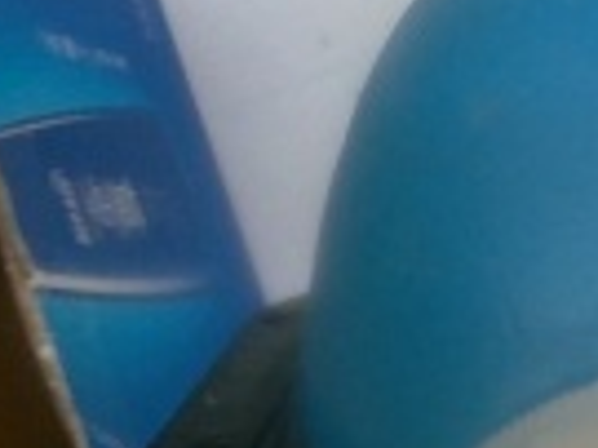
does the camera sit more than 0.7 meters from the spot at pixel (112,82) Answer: no
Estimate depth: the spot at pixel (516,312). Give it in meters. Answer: ~0.070 meters
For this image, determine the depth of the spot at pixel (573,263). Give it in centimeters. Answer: ~7.0 centimeters
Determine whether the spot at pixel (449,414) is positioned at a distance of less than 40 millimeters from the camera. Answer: no
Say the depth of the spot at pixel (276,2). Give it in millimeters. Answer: ~402 millimeters
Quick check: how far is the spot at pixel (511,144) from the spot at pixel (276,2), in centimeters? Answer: ~33.7 centimeters
